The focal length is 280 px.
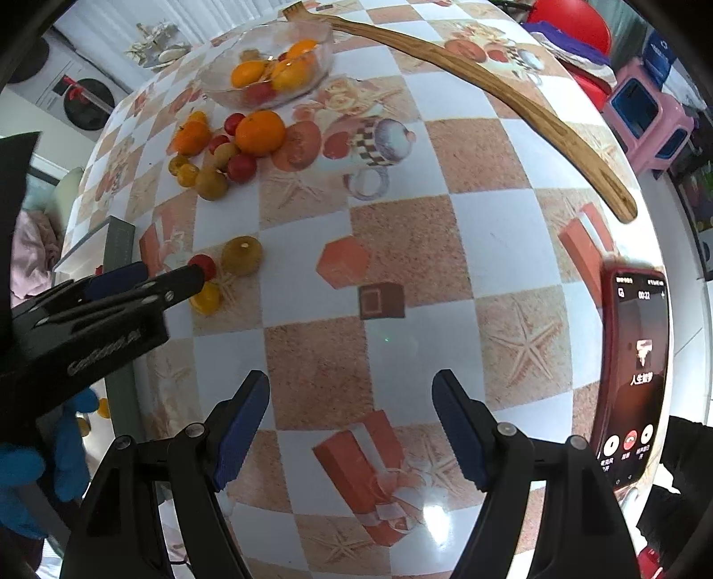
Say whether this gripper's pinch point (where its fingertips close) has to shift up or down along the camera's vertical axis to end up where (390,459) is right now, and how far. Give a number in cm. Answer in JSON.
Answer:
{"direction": "down", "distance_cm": 5.5}

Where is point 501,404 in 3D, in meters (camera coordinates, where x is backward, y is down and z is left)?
(-0.133, 0.058, -0.087)

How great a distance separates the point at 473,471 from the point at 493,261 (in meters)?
0.12

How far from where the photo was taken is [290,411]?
0.16 m

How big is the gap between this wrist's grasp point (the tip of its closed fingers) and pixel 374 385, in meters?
0.03

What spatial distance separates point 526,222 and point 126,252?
0.34 metres

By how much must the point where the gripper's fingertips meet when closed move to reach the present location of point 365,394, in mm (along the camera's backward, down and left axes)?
(-21, 15, -8)

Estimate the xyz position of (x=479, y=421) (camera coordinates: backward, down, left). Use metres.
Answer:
(-0.075, 0.037, -0.042)

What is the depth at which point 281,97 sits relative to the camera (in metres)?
0.18

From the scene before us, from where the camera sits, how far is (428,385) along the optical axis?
0.471 ft

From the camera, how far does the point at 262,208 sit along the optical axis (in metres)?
0.18

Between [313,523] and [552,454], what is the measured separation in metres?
0.16

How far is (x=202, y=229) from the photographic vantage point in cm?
19.0

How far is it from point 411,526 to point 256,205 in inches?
9.71

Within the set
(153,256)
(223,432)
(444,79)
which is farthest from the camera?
(153,256)

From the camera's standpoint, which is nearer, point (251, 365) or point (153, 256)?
point (251, 365)

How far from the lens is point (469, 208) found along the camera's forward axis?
0.15m

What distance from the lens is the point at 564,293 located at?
13.1 cm

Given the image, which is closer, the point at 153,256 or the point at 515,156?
the point at 515,156

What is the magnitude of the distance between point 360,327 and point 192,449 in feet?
0.36

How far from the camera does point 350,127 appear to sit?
0.17m

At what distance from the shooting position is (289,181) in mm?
178

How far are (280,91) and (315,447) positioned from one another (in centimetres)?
26.2

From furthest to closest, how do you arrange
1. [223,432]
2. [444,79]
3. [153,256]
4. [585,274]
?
[153,256] → [444,79] → [585,274] → [223,432]

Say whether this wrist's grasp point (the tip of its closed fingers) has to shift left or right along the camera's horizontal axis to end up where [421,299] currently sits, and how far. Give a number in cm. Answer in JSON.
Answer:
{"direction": "right", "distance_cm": 3.9}

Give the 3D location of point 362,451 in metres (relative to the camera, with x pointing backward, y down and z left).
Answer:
(-0.146, 0.087, -0.008)
